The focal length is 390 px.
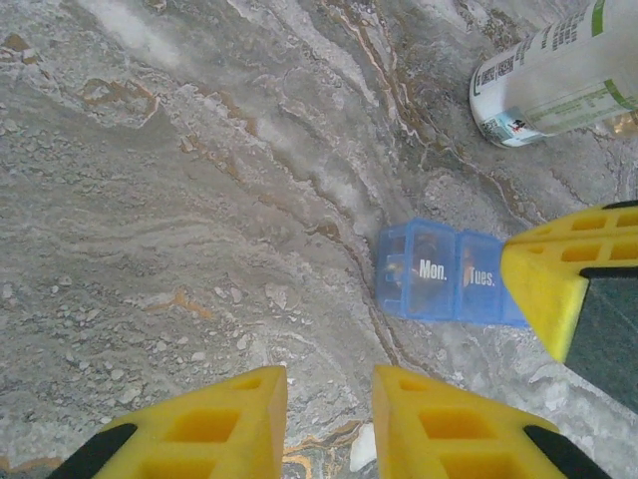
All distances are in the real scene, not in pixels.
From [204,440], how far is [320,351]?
0.086 m

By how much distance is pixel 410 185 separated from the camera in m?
0.185

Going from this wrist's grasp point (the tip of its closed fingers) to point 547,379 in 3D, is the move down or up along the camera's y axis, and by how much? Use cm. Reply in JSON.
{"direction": "down", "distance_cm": 4.5}

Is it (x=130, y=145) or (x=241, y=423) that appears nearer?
(x=241, y=423)

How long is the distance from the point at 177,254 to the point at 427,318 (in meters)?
0.096

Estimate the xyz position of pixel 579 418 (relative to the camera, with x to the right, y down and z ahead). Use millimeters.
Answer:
(155, 108, 235)

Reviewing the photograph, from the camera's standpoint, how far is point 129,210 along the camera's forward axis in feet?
0.411

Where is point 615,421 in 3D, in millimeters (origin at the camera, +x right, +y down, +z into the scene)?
(192, 119, 254)

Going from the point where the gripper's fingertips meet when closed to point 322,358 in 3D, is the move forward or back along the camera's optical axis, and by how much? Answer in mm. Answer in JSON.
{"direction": "forward", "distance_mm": 61}

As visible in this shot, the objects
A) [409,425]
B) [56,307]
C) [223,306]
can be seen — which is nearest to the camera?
[409,425]

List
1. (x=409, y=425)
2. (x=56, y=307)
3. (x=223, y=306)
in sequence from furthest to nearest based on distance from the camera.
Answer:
(x=223, y=306), (x=56, y=307), (x=409, y=425)

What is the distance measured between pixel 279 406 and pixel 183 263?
0.224 feet

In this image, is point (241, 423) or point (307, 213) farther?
point (307, 213)

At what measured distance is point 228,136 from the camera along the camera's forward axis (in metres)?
0.144

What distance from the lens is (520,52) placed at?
0.607 feet

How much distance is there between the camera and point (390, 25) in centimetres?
18.8

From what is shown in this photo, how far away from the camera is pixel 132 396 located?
12.1 centimetres

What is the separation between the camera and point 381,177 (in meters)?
0.177

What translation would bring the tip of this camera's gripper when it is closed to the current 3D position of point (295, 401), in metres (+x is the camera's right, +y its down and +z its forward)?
(-0.012, 0.026, 0.054)

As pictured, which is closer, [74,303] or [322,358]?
[74,303]

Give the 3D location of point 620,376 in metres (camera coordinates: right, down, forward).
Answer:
(0.088, 0.040, 0.114)

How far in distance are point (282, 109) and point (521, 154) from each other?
0.153m

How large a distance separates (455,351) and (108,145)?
0.559ft

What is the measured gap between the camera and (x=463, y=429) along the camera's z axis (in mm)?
71

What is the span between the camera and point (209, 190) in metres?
0.139

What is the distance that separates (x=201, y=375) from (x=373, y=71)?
14.8cm

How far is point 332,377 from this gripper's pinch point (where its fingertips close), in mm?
66
